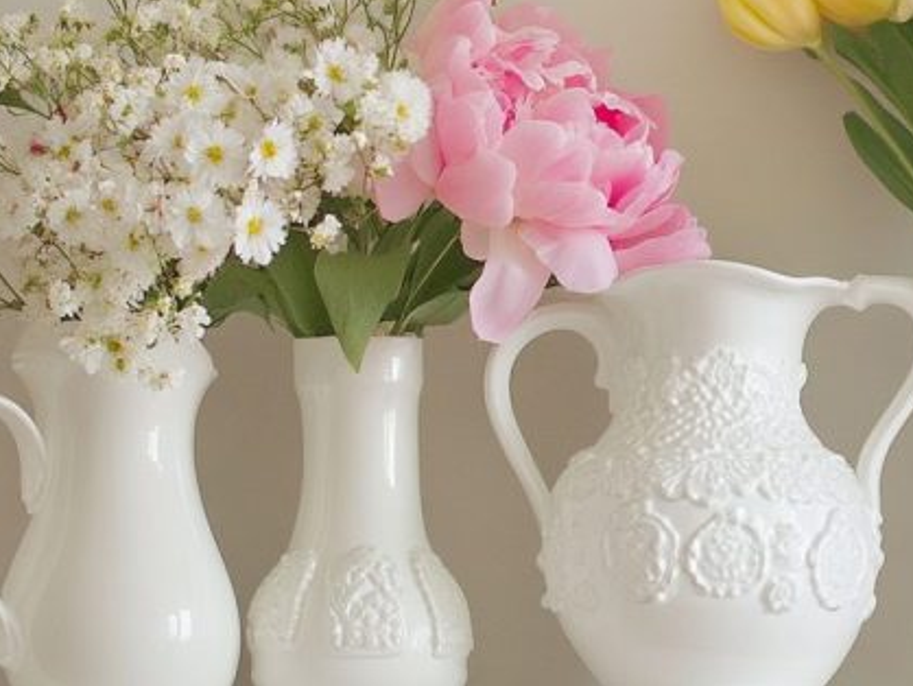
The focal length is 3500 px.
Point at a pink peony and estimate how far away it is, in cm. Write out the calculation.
Position in the image: (536, 160)
Opposite edges: (437, 3), (617, 276)
Size in the image = √((617 − 437)² + (276 − 3)²) = 327 px
Actual size ≈ 13.9 cm
Depth = focal length × actual size / size in the image = 3500 × 13.9 / 327 = 148.8 cm
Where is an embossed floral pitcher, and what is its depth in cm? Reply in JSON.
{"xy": [713, 490], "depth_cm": 148.7}
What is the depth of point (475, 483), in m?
1.636
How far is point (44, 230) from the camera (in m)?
1.469
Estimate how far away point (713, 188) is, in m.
1.645
